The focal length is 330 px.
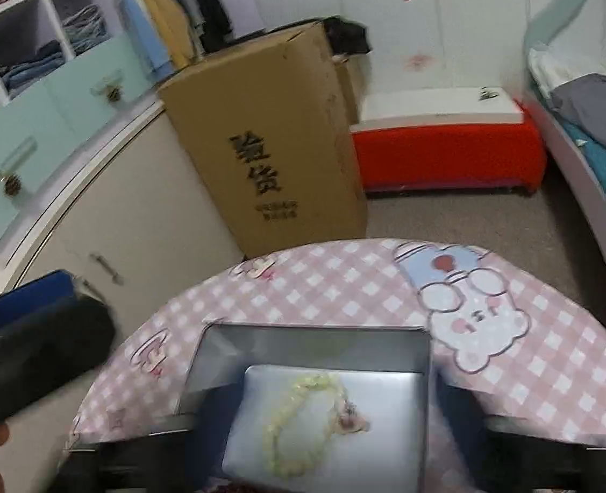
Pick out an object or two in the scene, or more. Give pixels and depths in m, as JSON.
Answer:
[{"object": "red box", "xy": [448, 152], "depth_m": 1.135}]

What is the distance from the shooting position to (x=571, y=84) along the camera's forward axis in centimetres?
80.6

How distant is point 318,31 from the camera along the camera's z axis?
2.809 feet

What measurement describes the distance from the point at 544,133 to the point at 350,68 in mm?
796

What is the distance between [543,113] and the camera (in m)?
0.958

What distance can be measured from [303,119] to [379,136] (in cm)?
43.8

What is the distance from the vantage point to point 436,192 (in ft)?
4.448

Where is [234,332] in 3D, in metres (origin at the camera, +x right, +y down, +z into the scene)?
(-0.046, 0.056, 0.212)

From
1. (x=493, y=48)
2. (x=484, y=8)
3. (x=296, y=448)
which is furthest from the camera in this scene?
(x=493, y=48)

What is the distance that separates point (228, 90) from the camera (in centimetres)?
78.6

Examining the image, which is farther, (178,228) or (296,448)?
(178,228)

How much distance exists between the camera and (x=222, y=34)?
3.707ft

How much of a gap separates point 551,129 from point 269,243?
1143mm

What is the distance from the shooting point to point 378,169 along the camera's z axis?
1.268 m

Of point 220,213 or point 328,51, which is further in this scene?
point 220,213

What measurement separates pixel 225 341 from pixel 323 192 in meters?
0.823

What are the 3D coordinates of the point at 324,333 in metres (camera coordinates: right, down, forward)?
(0.012, 0.050, 0.185)

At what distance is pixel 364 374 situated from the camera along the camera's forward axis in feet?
0.708
